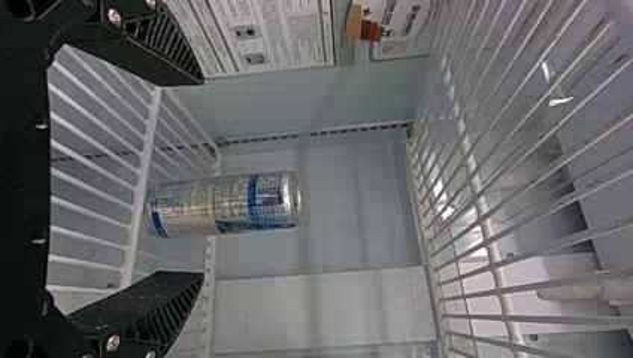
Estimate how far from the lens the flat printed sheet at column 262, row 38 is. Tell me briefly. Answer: Looks like 30.2 centimeters.
